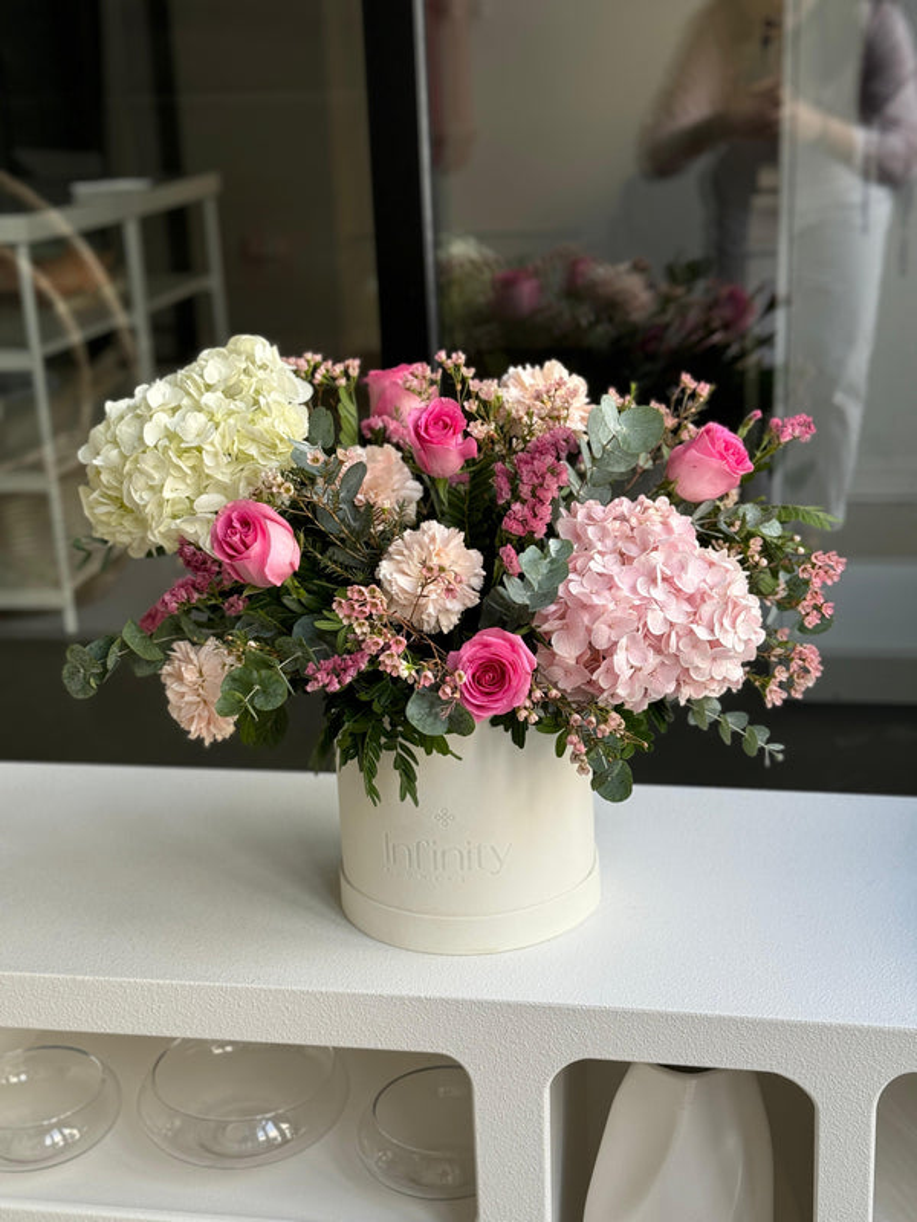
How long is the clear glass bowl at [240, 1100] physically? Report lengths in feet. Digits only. 0.5
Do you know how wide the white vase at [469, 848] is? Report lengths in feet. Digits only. 0.6
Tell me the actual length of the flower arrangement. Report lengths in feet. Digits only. 1.6
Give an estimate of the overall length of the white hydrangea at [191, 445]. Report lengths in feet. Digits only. 0.5
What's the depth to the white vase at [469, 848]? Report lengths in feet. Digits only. 5.0
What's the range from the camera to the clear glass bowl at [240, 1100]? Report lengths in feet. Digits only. 5.5
